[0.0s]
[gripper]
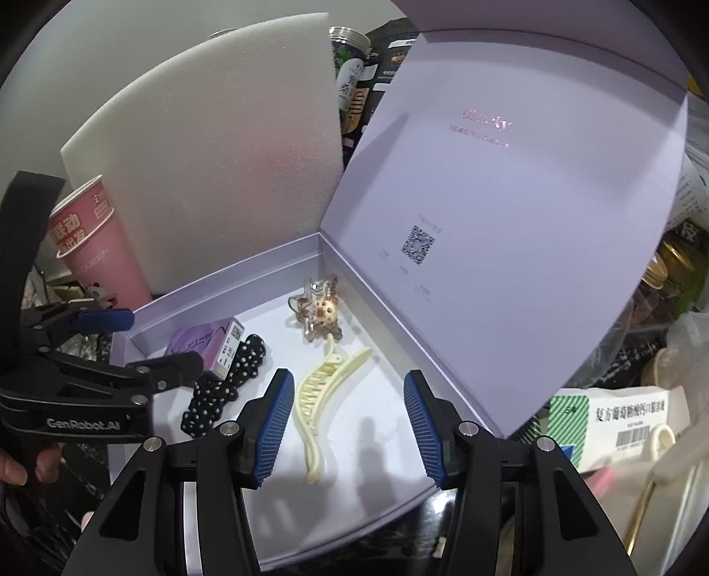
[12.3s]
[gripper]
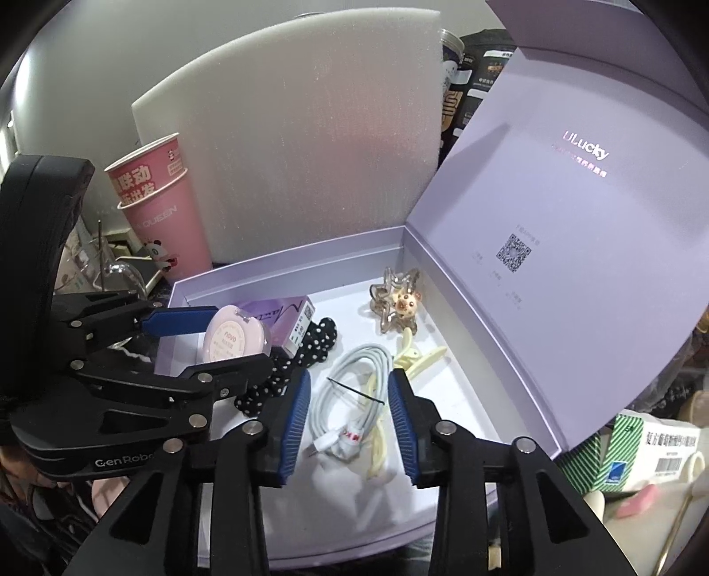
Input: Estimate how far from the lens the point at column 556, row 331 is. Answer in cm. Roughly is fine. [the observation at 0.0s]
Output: 9 centimeters
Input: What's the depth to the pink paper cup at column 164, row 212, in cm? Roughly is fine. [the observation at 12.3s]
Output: 21 centimeters
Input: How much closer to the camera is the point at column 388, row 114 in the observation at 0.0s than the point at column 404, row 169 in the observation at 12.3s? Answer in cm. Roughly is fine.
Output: 3 centimeters
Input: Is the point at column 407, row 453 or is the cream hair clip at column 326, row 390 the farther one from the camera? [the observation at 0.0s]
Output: the cream hair clip at column 326, row 390
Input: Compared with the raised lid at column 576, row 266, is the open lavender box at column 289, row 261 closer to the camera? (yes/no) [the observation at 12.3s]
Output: no
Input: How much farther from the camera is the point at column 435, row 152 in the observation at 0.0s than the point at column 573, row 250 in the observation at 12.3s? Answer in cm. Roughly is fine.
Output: 4 centimeters
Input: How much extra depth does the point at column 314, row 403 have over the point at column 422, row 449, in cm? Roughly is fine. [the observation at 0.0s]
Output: 10 centimeters
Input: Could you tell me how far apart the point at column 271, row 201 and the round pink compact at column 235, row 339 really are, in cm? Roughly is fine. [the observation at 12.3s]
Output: 15 centimeters
